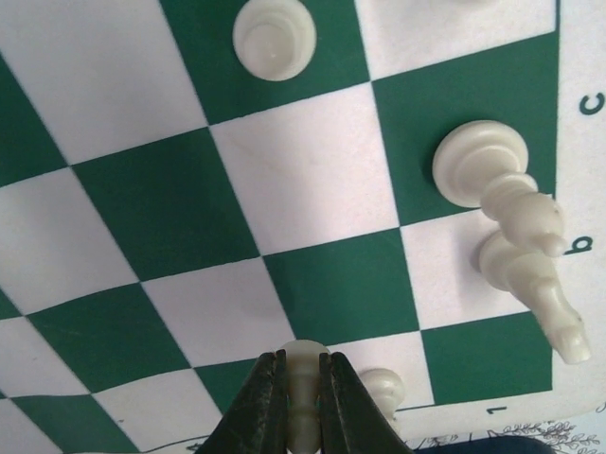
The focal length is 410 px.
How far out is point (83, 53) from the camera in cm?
8.5

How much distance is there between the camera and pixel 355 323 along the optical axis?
0.401 feet

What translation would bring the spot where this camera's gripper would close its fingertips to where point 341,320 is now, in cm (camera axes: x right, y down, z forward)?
(1.1, -0.7, 2.6)

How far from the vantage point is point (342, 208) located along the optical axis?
4.04 inches

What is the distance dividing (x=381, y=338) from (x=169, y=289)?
65 millimetres

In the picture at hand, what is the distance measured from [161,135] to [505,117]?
0.253ft

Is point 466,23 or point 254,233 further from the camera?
point 254,233

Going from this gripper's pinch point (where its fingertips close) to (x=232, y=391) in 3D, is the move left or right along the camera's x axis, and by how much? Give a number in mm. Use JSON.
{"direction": "left", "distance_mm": 24}

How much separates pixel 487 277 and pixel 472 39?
5.9 centimetres

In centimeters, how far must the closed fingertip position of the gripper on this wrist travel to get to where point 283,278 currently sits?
2.8

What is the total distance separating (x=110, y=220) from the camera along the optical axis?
0.106 meters

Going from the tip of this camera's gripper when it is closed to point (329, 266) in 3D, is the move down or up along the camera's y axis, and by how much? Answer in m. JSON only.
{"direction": "up", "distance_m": 0.024}

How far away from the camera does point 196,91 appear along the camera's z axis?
8.9 centimetres

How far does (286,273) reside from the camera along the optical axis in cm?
11.4

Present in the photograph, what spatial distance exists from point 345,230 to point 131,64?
0.062m

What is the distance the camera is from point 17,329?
128mm

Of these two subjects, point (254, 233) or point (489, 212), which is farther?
point (254, 233)

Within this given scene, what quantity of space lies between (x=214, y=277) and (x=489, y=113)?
8.0 centimetres

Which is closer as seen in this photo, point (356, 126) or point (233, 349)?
point (356, 126)

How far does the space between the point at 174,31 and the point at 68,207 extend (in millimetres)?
54

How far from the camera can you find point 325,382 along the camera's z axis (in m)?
0.075

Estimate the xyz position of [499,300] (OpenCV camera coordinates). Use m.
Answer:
(0.055, 0.021, 0.117)

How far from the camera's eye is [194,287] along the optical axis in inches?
4.60

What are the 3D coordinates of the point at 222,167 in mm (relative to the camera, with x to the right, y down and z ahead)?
(-19, -14, 98)

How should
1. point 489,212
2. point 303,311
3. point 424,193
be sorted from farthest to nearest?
point 303,311
point 424,193
point 489,212

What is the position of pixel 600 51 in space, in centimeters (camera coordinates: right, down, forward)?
(6.0, -3.5, 8.3)

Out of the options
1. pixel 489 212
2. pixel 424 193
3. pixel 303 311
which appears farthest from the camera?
pixel 303 311
